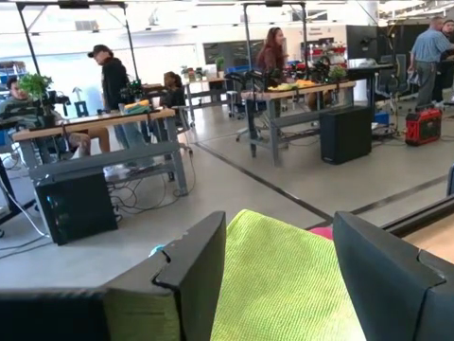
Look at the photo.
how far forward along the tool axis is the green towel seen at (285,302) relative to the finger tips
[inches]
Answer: 3.2 inches.
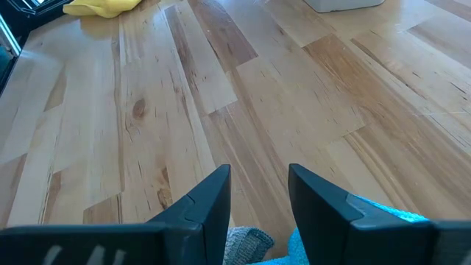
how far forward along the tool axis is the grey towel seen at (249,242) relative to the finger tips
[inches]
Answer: 0.8 inches.
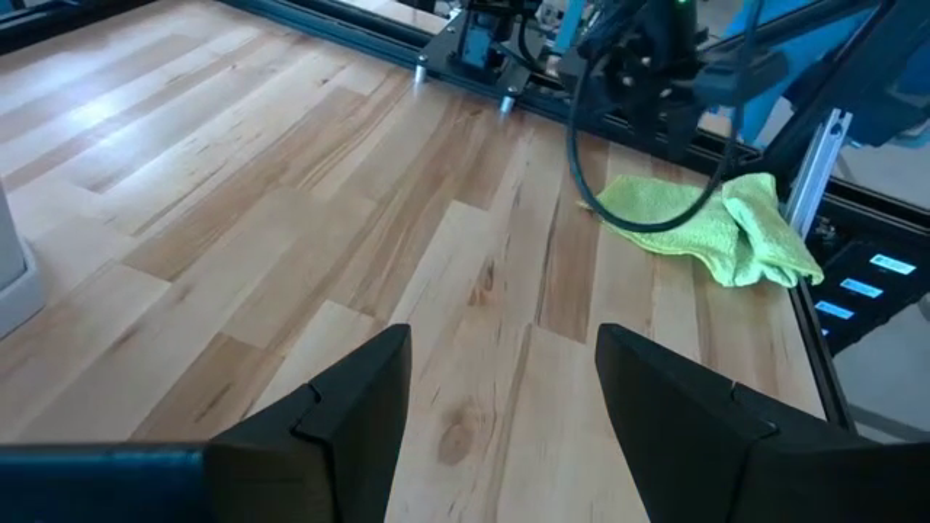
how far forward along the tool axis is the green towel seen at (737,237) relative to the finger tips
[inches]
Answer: 12.3 inches.
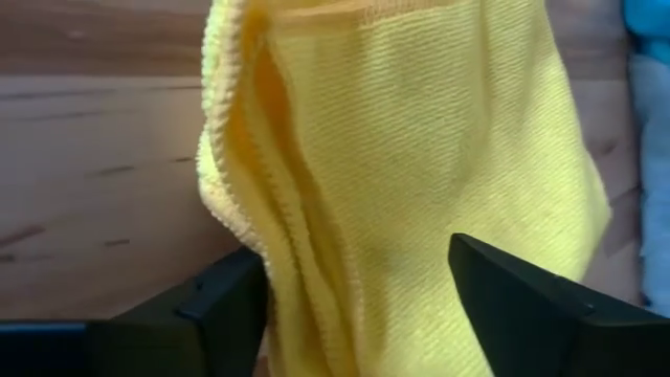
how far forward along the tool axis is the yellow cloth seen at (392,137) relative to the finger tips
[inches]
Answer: 1.2 inches.
